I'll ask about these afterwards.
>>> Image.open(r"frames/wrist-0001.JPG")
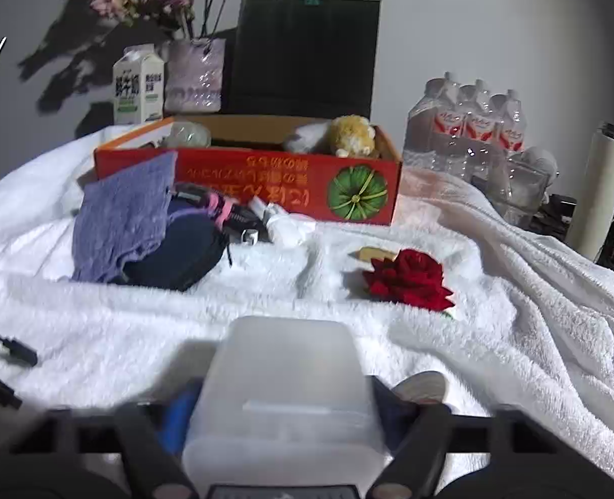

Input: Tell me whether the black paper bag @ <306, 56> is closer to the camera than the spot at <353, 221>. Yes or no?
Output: no
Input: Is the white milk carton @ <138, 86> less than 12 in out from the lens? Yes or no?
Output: no
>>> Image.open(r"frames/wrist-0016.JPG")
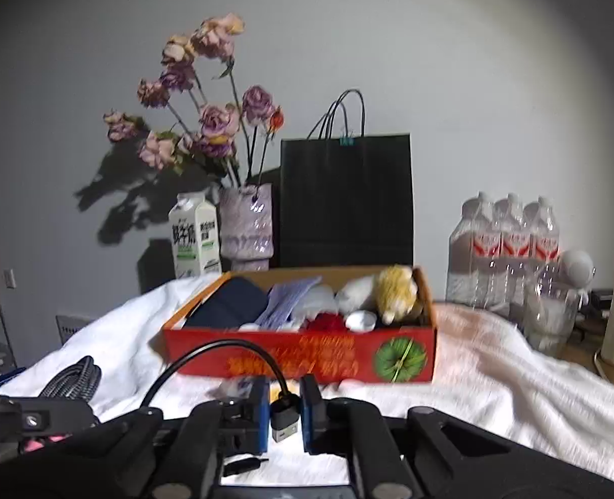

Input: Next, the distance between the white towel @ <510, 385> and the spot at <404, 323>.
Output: 6.6 in
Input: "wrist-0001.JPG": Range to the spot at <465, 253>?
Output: 13.3 in
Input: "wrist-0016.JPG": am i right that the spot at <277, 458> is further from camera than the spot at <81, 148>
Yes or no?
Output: no
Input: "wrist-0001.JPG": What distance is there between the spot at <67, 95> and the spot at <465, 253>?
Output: 40.2 in
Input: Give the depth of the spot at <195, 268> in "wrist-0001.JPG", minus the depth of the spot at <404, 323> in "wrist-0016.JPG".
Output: -9.7 in
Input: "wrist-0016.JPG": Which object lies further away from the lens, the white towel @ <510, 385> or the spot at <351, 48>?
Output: the spot at <351, 48>
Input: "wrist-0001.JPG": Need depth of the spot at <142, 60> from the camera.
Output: 22.8 in
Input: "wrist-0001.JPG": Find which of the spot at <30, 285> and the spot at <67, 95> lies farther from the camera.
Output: the spot at <67, 95>
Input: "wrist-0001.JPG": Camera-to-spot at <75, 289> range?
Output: 8.7 in
